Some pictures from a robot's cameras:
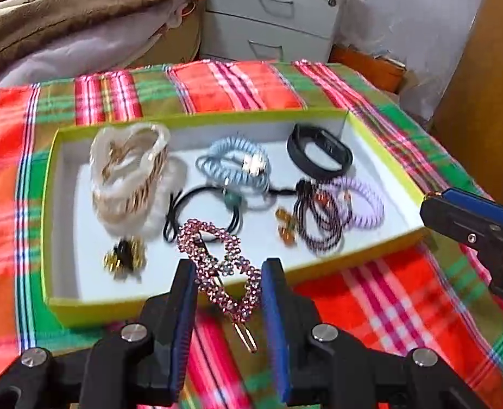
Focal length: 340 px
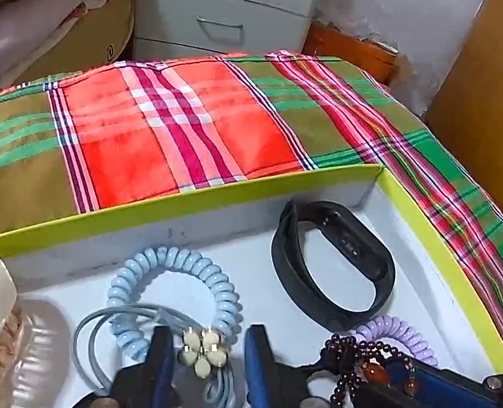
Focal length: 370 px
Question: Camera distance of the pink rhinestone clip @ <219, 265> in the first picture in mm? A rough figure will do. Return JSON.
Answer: {"answer_mm": 133}

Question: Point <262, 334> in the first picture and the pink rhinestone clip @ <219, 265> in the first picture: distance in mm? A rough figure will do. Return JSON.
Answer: {"answer_mm": 79}

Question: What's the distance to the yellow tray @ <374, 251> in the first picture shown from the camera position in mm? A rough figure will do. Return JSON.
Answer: {"answer_mm": 222}

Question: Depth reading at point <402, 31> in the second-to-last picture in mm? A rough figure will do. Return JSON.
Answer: {"answer_mm": 1144}

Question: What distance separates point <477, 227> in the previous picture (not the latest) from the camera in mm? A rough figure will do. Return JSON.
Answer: {"answer_mm": 141}

